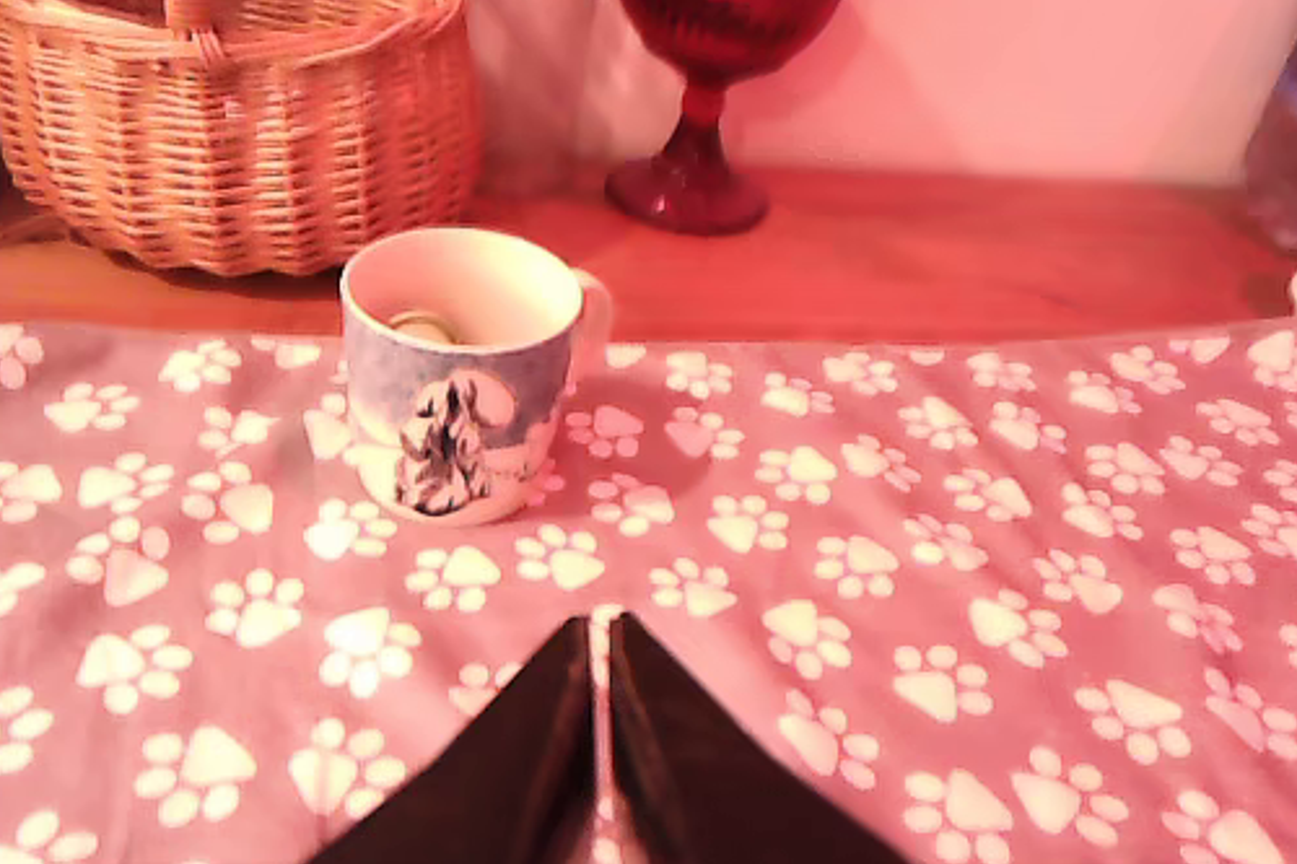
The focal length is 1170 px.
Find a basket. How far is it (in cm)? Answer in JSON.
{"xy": [219, 97], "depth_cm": 46.8}
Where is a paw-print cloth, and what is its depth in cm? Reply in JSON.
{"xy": [958, 540], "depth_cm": 43.9}
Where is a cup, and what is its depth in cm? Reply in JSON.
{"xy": [455, 367], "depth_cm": 37.4}
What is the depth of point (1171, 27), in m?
0.695
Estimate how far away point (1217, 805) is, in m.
0.353
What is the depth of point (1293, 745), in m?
0.375
